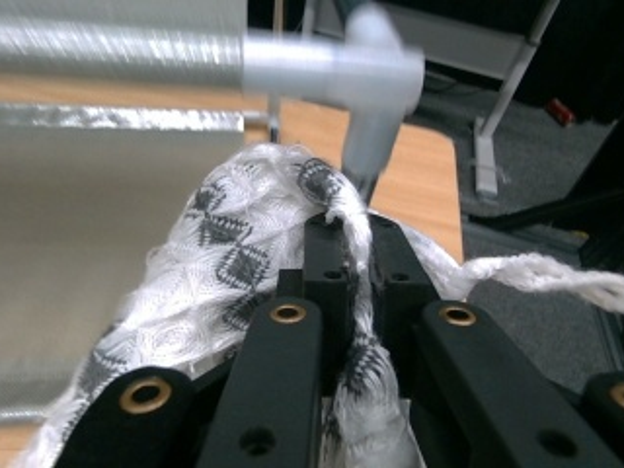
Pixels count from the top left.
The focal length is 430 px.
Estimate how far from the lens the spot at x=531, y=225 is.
47.9 in
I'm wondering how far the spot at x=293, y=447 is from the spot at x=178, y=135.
14.2 in
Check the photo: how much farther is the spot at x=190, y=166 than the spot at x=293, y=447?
11.7 in
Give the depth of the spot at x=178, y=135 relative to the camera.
14.6 in
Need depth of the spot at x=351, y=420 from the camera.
3.0 in
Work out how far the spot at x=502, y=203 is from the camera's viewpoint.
54.5 in
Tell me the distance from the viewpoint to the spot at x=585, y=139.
68.6 in
